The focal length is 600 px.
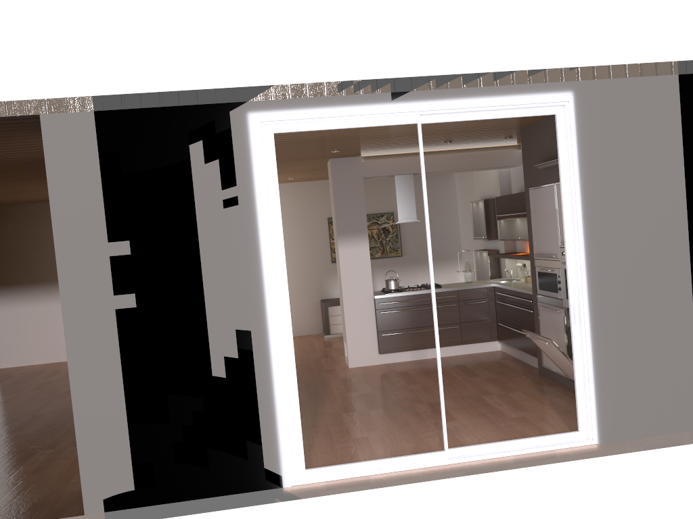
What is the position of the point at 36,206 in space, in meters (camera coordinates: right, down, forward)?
(-5.17, -0.88, 10.00)

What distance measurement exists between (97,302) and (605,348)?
12.0 ft

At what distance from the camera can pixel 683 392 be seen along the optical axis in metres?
4.56

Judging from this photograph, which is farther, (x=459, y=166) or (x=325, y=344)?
(x=325, y=344)

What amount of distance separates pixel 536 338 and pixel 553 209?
1.30 meters

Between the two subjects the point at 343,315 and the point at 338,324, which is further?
the point at 338,324

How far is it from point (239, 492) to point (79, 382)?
52.3 inches

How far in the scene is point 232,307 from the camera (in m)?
4.13

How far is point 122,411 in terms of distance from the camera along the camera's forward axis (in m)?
4.07

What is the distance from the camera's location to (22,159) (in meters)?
5.64

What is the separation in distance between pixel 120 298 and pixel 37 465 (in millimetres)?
2169

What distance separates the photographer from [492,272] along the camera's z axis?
869 cm

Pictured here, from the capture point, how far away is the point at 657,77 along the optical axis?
4.45m

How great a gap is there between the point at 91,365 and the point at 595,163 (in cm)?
385

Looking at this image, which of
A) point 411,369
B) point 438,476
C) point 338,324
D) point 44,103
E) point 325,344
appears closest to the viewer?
point 44,103

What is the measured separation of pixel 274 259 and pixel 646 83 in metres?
3.03

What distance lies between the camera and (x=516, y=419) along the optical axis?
5.21 meters

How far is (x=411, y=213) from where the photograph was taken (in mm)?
7852

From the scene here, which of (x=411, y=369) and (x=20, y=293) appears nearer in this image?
(x=411, y=369)

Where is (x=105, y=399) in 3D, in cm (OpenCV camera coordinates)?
(-162, 94, 405)

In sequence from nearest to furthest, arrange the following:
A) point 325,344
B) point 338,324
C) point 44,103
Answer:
point 44,103
point 325,344
point 338,324

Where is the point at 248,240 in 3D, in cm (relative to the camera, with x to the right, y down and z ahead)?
(-68, -13, 413)

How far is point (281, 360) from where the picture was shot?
419cm
